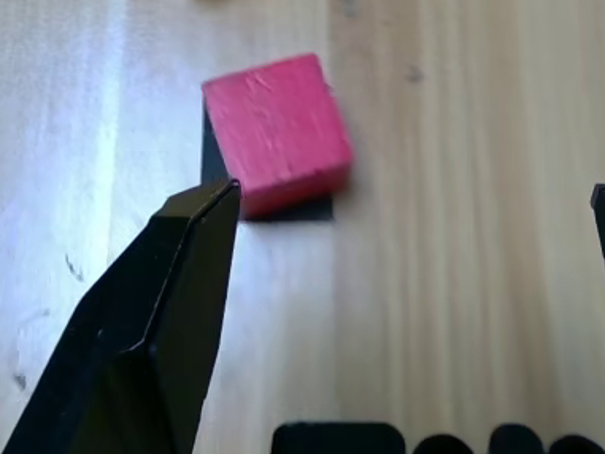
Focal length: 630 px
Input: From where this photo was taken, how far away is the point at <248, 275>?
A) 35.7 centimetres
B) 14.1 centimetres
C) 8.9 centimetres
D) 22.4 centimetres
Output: D
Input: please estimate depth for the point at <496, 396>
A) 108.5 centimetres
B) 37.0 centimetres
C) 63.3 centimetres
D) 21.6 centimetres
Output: D
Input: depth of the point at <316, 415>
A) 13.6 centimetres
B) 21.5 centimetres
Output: B
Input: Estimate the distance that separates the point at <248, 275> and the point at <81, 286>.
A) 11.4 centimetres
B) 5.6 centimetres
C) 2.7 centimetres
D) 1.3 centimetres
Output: B
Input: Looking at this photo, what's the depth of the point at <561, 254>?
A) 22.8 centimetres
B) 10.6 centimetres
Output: A
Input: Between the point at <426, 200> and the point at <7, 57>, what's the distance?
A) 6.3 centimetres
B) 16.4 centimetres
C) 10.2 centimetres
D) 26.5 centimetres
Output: B
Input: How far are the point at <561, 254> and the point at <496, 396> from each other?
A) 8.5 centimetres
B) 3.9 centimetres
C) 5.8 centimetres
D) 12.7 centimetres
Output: C
